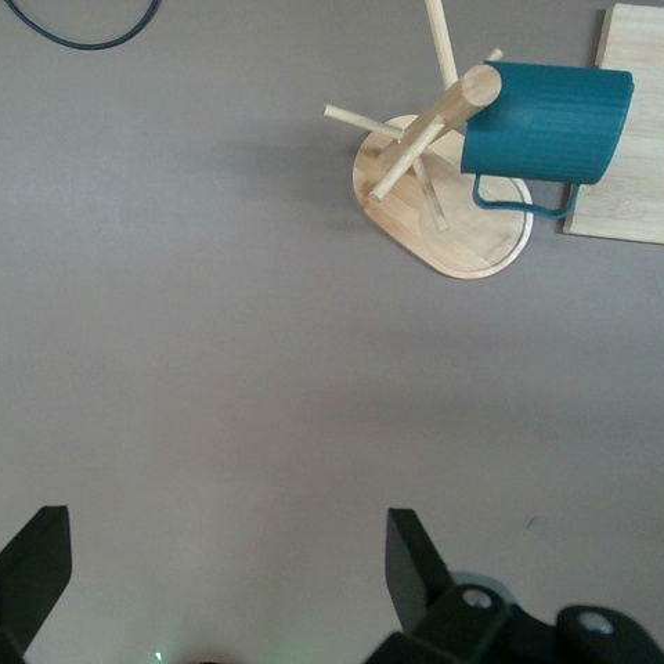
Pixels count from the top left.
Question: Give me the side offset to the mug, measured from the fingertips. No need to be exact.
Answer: In the left-right direction, the mug is displaced from the claw by 21 cm to the right.

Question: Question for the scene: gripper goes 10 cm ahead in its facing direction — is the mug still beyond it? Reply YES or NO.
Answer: YES

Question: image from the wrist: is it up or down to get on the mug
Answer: In this camera frame, the fingers aim at the mug once they move up.

